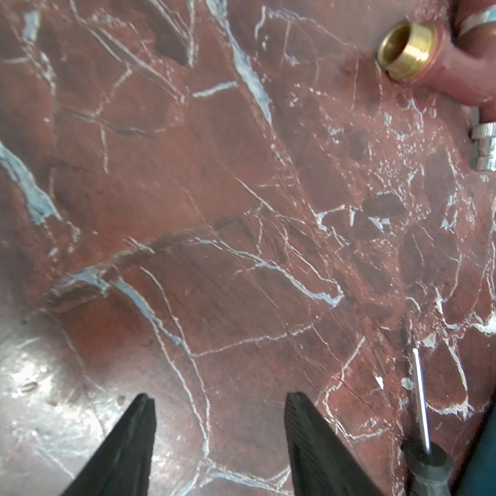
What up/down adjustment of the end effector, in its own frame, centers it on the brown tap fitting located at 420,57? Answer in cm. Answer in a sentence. In the gripper's own frame, the vertical correction needed to align with the brown tap fitting located at 420,57 is 10.4 centimeters up.
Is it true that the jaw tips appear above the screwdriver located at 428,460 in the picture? Yes.
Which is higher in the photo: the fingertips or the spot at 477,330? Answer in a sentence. The spot at 477,330 is higher in the photo.
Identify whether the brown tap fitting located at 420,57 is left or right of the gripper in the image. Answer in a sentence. Aligning the TCP with the brown tap fitting located at 420,57 requires a shift to the right.
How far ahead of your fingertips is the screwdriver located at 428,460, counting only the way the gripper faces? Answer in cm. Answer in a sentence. The axial distance from the jaws to the screwdriver located at 428,460 is 3.6 centimeters.
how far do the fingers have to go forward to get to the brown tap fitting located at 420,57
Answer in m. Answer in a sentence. To be level with the brown tap fitting located at 420,57, the gripper must still advance 0.100 meters.
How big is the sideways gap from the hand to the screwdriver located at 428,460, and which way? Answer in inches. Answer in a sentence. The lateral move that lines the hand up with the screwdriver located at 428,460 is 5.2 inches right.
